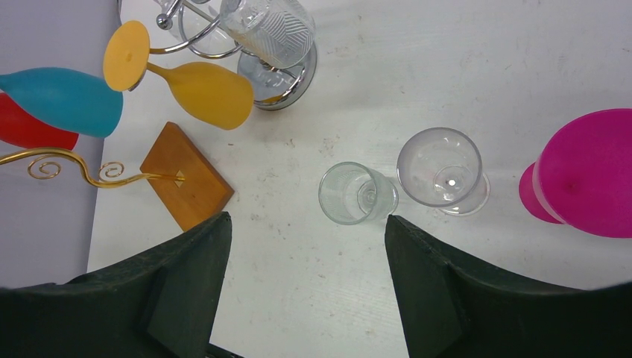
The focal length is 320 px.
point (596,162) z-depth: 9 in
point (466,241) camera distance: 15 in
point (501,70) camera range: 15 in
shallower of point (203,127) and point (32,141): Point (32,141)
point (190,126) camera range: 25 in
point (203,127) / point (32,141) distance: 10 in
